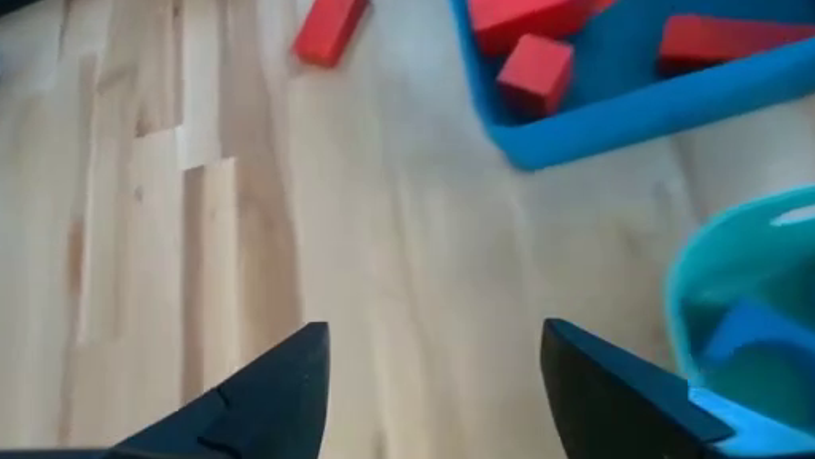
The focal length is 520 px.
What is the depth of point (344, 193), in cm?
32.8
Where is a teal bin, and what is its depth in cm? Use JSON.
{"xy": [761, 257], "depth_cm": 22.6}
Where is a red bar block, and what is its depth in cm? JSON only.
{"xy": [330, 21], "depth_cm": 35.0}
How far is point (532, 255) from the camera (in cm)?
28.5
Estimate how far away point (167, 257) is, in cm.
35.7
